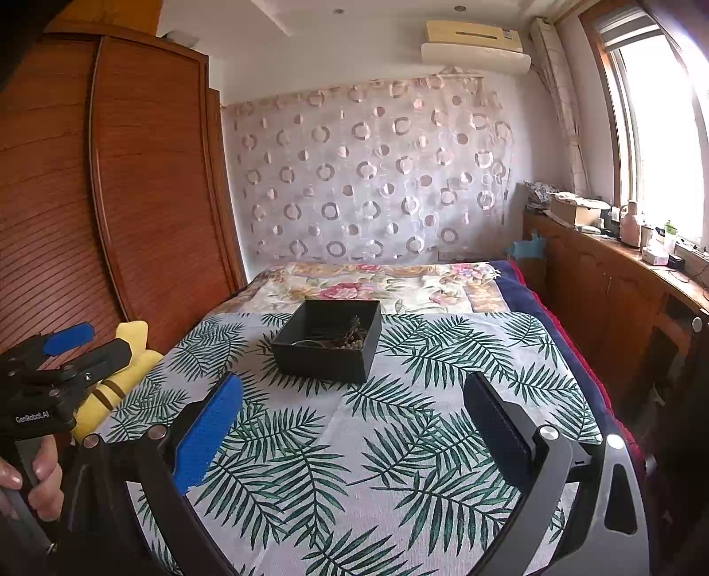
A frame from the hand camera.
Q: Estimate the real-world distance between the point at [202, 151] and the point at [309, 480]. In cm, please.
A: About 147.8 cm.
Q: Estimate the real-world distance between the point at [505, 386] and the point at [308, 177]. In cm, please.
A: About 213.7 cm.
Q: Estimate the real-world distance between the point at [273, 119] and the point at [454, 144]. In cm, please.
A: About 147.2 cm.
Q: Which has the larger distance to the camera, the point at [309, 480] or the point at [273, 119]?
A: The point at [273, 119].
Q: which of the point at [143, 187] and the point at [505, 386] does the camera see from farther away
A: The point at [143, 187].
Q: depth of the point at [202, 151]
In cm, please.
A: About 110.2 cm.
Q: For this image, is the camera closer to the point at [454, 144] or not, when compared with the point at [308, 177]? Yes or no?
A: Yes.
